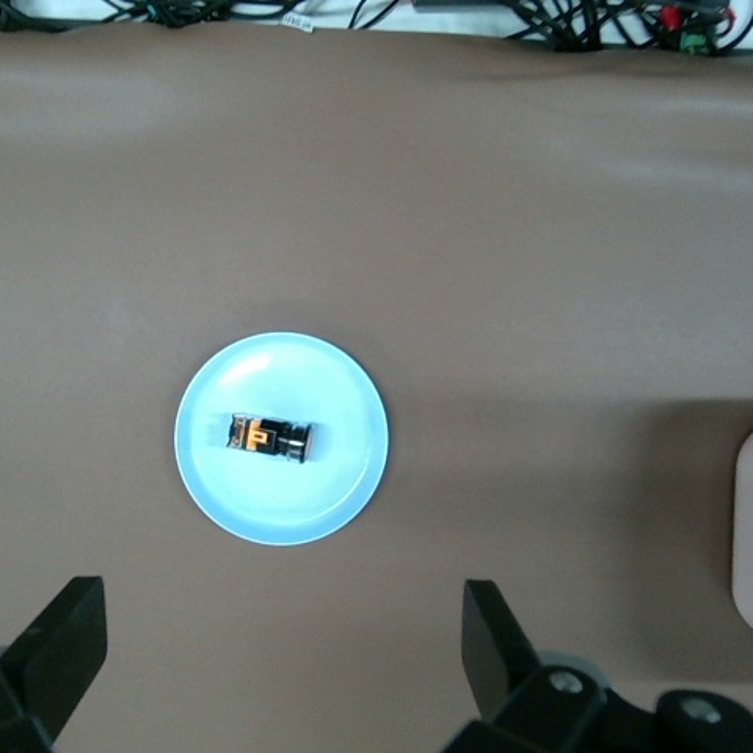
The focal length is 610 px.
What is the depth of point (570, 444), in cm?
54.5
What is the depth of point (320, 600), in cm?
54.8
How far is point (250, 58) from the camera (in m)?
0.541
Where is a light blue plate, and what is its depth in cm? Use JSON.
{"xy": [276, 375], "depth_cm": 53.9}
